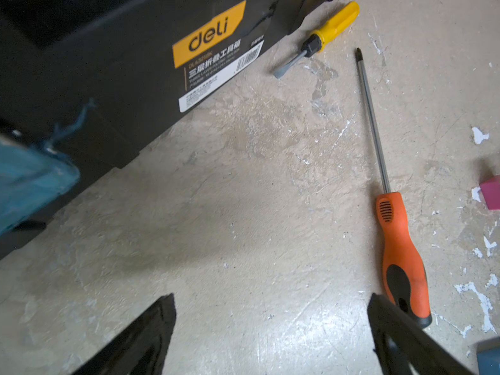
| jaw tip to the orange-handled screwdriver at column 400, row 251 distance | 14.2 cm |
